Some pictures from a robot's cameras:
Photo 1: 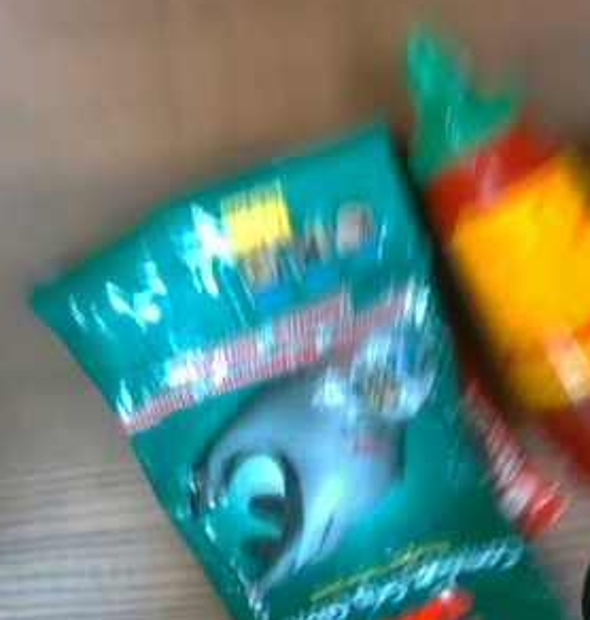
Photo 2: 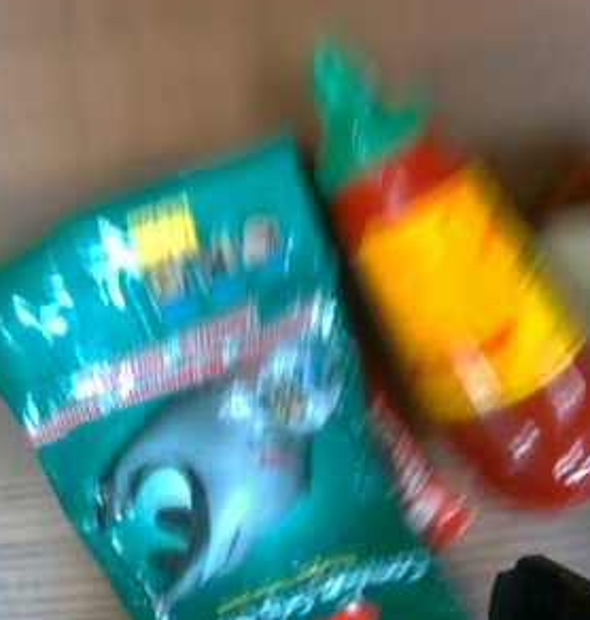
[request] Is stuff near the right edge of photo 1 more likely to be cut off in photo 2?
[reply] No
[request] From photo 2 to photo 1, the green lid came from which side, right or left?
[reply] Left
